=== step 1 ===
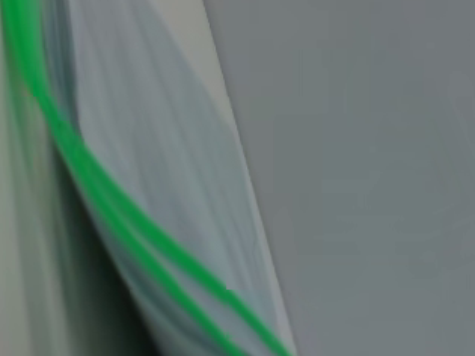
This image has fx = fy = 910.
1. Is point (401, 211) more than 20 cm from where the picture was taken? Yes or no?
Yes
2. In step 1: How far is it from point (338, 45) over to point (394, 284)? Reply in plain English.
Roughly 13.2 cm.
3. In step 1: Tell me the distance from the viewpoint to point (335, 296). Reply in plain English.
Point (335, 296) sits about 44.1 cm away.
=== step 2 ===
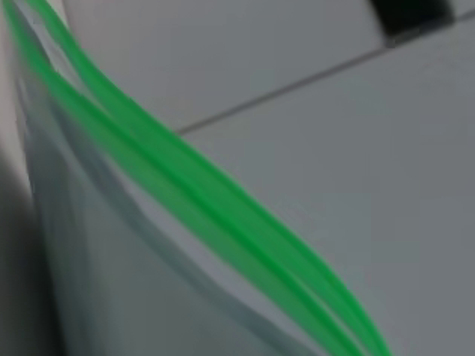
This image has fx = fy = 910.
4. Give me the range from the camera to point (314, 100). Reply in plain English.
Around 52.2 cm.
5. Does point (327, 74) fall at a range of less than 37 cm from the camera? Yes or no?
No
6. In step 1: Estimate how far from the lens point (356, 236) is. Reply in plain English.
About 44.7 cm from the camera.
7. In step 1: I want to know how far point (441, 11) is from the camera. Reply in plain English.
Looks like 47.9 cm.
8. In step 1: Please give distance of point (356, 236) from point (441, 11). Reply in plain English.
Best guess: 12.9 cm.
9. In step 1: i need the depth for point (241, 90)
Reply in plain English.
Estimated at 48.9 cm.
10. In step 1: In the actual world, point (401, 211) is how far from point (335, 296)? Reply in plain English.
5.2 cm or so.
